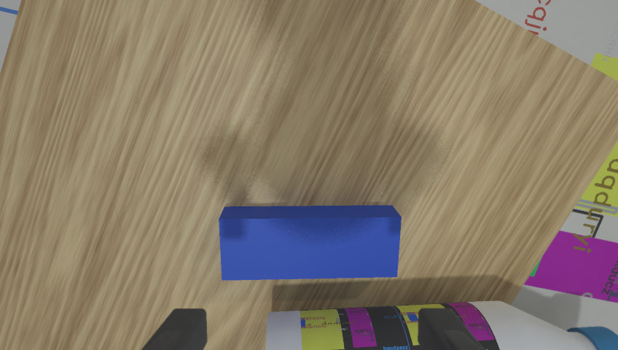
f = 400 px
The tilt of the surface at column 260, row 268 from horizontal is 0 degrees.
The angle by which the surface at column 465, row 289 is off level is 0 degrees.
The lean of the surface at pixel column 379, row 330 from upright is 14 degrees.
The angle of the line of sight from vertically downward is 15 degrees.
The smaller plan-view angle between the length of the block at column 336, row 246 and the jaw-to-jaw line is 1 degree.
